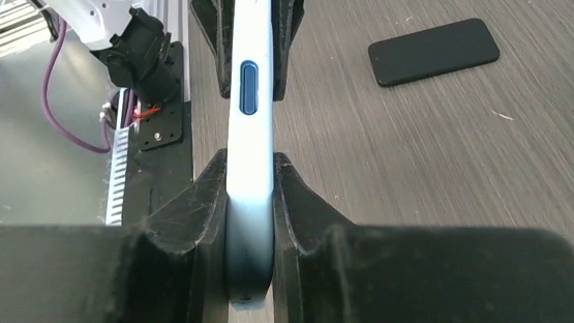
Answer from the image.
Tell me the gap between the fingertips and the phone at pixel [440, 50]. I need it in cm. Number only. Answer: 43.4
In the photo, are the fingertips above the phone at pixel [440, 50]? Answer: no
